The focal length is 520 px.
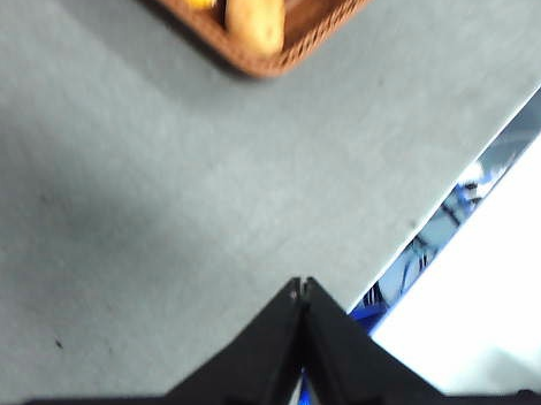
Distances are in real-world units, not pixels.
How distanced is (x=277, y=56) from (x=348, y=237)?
0.18 metres

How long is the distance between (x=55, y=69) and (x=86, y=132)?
7.3cm

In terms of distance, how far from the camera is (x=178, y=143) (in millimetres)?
489

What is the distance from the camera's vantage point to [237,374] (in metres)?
0.09

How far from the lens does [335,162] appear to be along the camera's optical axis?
503mm

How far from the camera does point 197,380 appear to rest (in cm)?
8.5

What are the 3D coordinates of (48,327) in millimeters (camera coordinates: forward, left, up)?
(420, 171, -96)

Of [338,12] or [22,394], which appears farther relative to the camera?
[338,12]

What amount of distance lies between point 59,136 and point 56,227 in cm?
8.5

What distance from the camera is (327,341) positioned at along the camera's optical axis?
96 millimetres

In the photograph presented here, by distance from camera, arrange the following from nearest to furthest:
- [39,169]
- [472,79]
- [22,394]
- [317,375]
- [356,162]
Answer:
[317,375] < [22,394] < [39,169] < [356,162] < [472,79]

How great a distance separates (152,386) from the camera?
41.4 centimetres

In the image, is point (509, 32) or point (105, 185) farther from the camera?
point (509, 32)

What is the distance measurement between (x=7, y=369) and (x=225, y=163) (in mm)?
236

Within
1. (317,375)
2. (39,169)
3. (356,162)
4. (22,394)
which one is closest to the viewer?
(317,375)

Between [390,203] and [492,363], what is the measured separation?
0.550 ft

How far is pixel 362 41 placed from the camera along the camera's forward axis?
1.839 feet

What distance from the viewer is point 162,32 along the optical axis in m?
0.53

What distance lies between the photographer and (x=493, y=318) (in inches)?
18.60

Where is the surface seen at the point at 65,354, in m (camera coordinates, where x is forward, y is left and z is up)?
(0.414, 0.156, -0.116)

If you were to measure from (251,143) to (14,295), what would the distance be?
0.768 ft

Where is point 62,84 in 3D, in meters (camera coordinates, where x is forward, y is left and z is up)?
(0.494, 0.191, 0.109)

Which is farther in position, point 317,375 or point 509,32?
point 509,32
